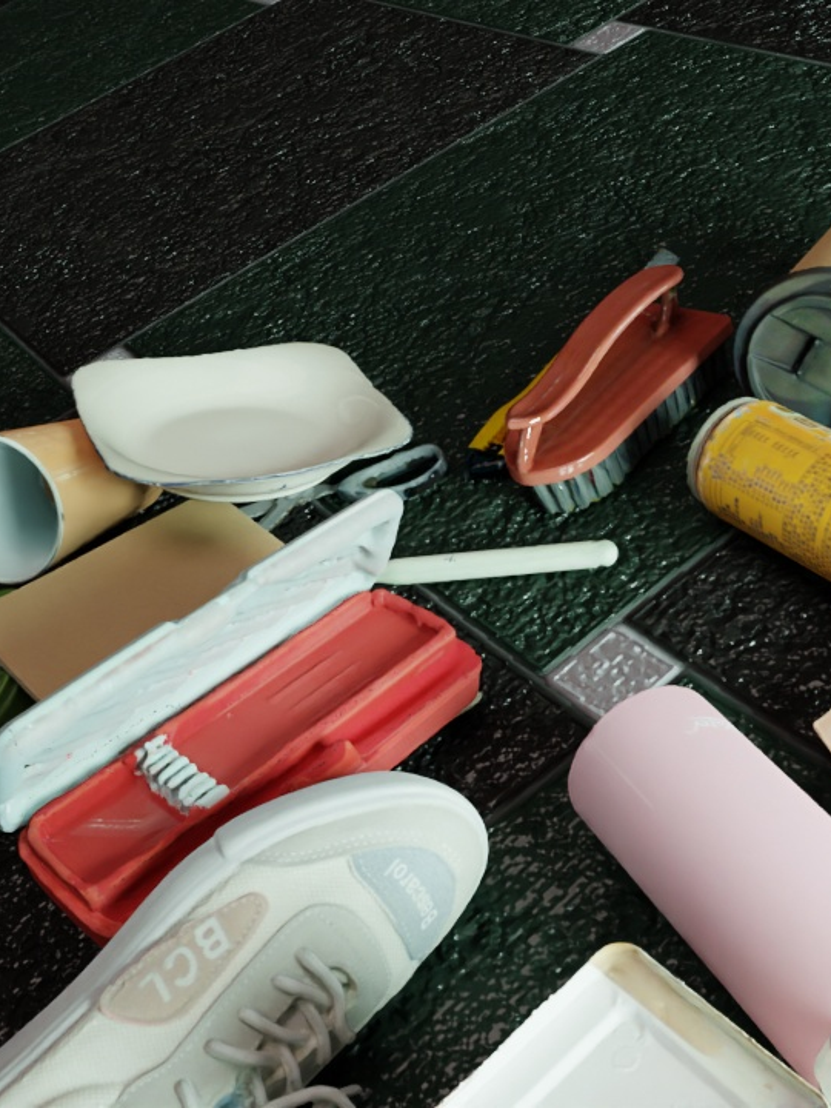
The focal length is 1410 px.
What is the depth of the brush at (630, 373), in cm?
71.6
